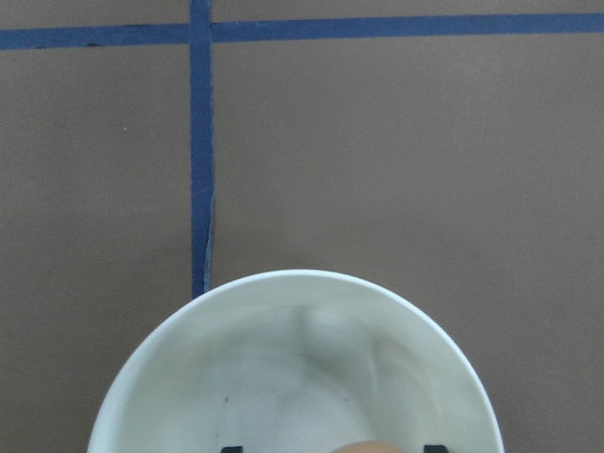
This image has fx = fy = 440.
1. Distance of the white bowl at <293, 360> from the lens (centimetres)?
17.9cm.
